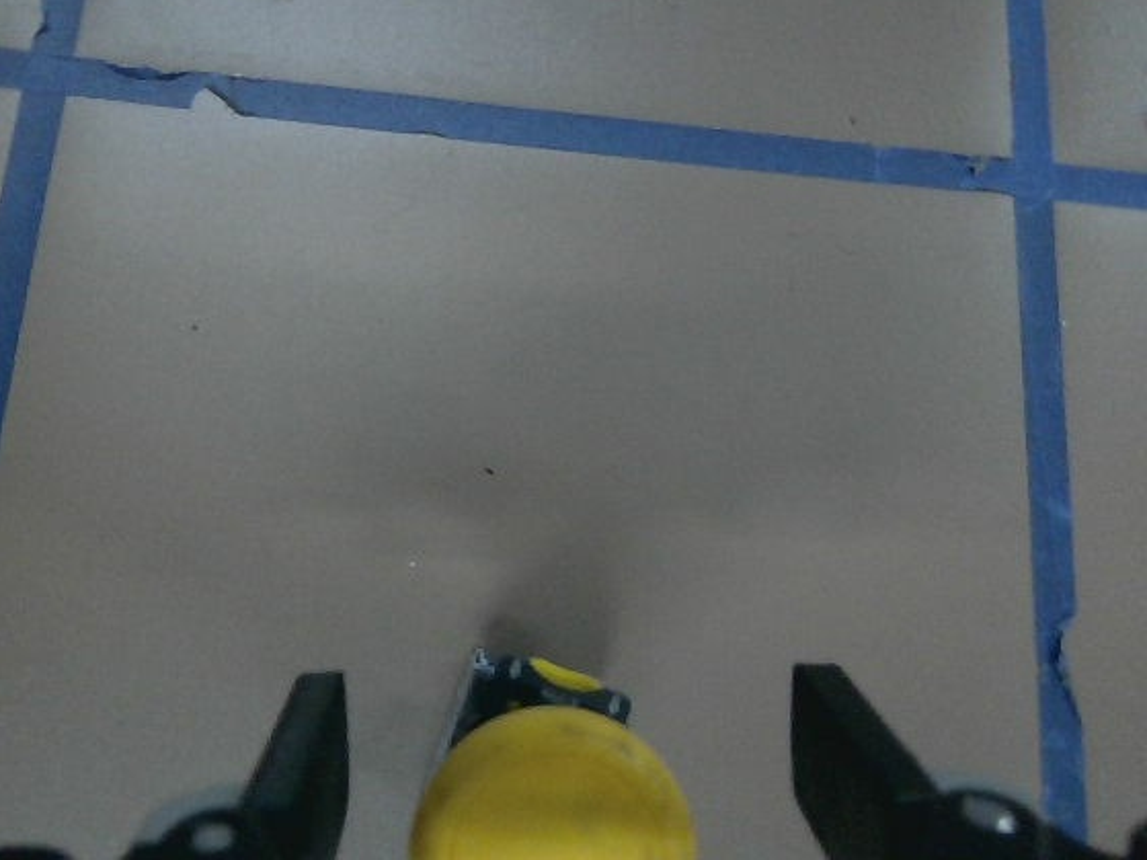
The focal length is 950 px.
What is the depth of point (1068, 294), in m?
0.23
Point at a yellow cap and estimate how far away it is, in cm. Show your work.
Location: (552, 783)
Edge pixels: (431, 783), (676, 783)
Size in the image = 676 - 431 = 245 px
True size: about 4.5 cm
Depth = focal length * true size / size in the image = 950 * 4.5 / 245 = 17.4 cm
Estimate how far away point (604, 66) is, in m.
0.23
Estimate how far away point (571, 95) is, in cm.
23.3
